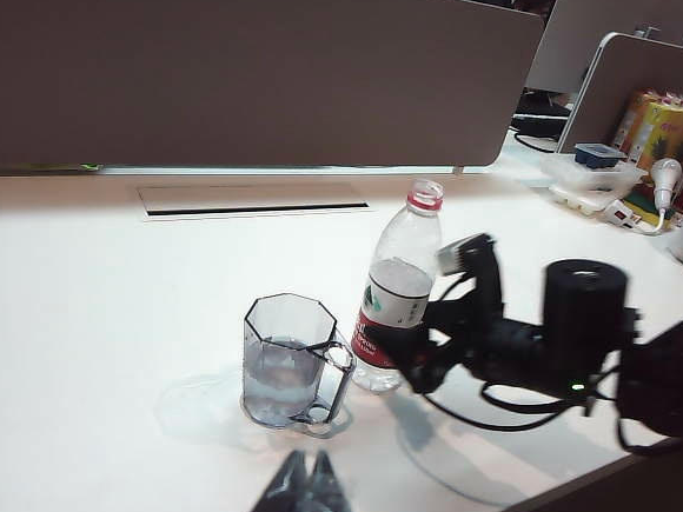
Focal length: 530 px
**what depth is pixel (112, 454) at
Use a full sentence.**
The distance between the camera and pixel (112, 454) comes out to 451 mm.

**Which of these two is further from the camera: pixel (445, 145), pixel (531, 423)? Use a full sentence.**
In terms of distance to the camera, between pixel (445, 145) and pixel (531, 423) the larger belongs to pixel (445, 145).

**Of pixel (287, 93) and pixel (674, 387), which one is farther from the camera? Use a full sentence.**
Looking at pixel (674, 387) and pixel (287, 93), the one further back is pixel (287, 93).

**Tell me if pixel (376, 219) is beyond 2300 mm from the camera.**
Nope.

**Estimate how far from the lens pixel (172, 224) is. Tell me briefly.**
Looking through the camera, pixel (172, 224) is about 789 mm away.

